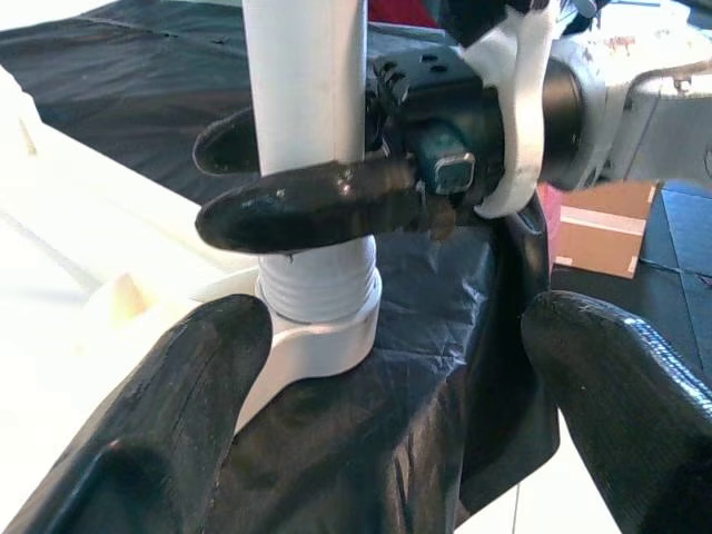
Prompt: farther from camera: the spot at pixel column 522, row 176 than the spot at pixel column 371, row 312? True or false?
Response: False.

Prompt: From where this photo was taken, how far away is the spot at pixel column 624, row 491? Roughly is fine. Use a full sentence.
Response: In this image, the depth of the spot at pixel column 624, row 491 is roughly 7 centimeters.

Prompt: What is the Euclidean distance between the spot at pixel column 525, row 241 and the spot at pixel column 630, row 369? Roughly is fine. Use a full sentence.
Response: Between the spot at pixel column 525, row 241 and the spot at pixel column 630, row 369, the distance is 21 centimeters.

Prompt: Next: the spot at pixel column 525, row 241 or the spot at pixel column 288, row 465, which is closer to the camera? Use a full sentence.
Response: Between the spot at pixel column 525, row 241 and the spot at pixel column 288, row 465, the one more in the foreground is the spot at pixel column 288, row 465.

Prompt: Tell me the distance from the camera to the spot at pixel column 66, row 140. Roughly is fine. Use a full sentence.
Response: The distance from the camera to the spot at pixel column 66, row 140 is 28 centimeters.

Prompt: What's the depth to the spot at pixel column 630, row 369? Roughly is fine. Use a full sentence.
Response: The range from the camera to the spot at pixel column 630, row 369 is 7 centimeters.

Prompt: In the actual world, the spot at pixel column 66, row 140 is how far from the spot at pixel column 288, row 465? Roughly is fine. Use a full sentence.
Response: The spot at pixel column 288, row 465 lies at a distance from the spot at pixel column 66, row 140 of about 24 centimeters.

